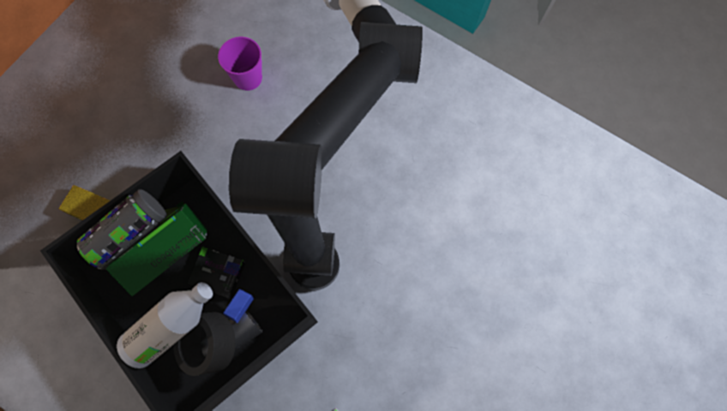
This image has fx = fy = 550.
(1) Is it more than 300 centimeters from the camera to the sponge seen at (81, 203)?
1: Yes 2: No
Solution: 2: No
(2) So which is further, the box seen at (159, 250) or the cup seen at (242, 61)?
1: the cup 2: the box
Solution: 1: the cup
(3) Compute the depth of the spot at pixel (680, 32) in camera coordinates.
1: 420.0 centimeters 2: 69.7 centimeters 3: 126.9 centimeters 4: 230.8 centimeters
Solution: 4: 230.8 centimeters
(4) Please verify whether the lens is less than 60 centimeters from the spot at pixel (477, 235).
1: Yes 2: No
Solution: 2: No
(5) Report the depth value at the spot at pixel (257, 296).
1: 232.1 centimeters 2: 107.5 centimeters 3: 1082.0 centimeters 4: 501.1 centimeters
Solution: 2: 107.5 centimeters
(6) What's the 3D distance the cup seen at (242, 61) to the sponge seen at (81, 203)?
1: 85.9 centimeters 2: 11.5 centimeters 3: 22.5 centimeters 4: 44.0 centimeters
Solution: 4: 44.0 centimeters
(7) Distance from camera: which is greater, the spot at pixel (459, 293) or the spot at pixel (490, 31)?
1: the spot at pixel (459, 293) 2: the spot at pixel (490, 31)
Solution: 2: the spot at pixel (490, 31)
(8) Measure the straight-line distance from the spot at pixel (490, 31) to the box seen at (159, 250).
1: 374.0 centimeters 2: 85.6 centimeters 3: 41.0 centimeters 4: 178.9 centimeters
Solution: 4: 178.9 centimeters
